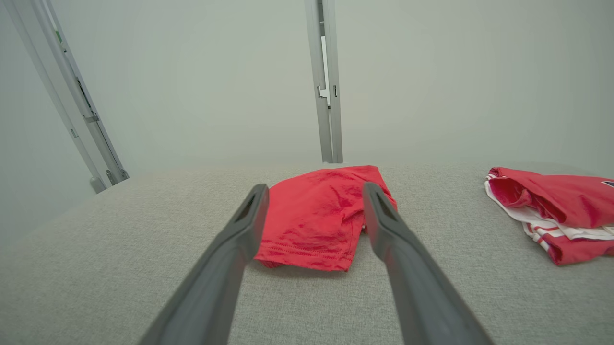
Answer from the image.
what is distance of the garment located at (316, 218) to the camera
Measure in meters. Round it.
About 0.26 m.

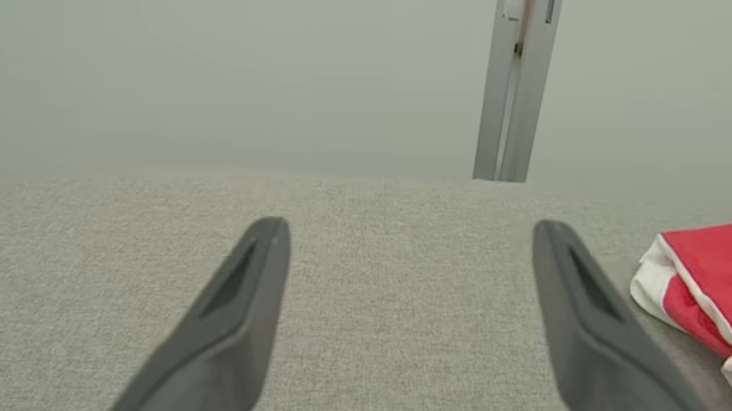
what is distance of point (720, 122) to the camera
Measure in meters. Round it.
About 0.82 m.

